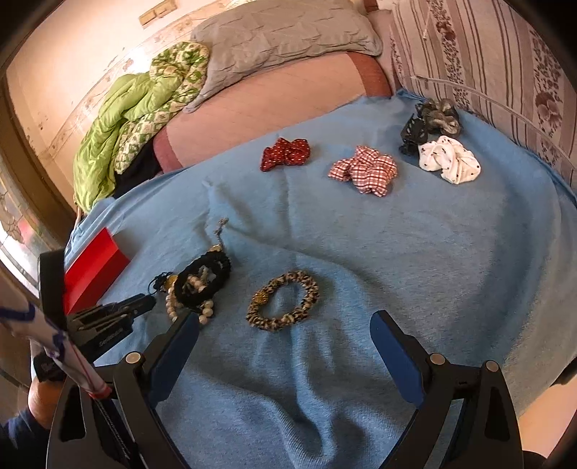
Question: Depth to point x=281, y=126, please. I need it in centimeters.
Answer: Point x=281, y=126 sits about 58.0 centimeters away.

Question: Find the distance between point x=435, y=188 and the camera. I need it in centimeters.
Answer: 21.0 centimeters, roughly.

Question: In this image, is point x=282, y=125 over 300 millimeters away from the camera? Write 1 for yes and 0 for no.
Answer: 1

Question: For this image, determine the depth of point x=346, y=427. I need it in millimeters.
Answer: Around 95 millimeters.

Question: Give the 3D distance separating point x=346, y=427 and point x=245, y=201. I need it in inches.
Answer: Around 12.2 inches, point to point.

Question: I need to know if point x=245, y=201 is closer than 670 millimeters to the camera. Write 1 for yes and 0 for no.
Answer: 1

